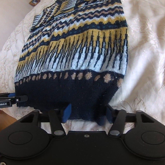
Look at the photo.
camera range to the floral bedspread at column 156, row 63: 11 cm
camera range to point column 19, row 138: 4 cm
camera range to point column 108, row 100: 14 cm
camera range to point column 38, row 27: 35 cm
